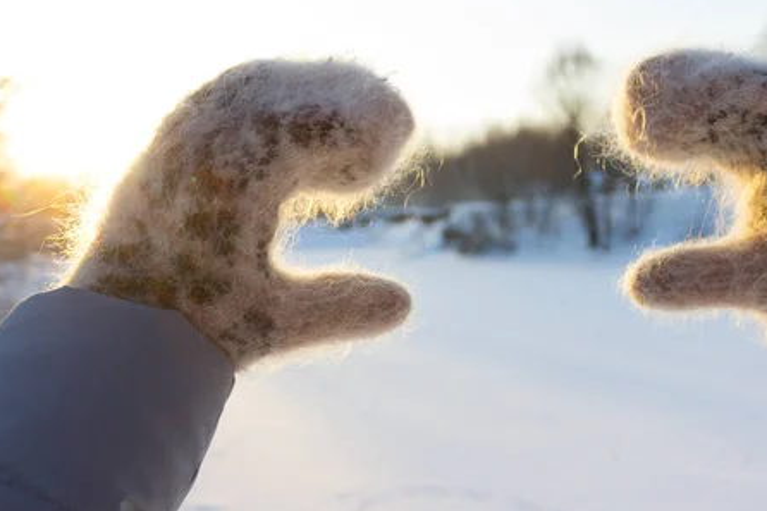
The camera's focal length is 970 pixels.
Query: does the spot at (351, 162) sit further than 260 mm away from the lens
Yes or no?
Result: yes
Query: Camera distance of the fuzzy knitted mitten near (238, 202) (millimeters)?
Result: Close to 493 mm.
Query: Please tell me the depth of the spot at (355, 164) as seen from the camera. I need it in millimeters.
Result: The depth is 520 mm.
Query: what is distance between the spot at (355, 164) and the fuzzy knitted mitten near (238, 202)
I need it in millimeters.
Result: I get 66 mm.
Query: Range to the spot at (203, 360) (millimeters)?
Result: Around 464 mm.
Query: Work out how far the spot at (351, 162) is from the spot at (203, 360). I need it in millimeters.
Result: ~131 mm
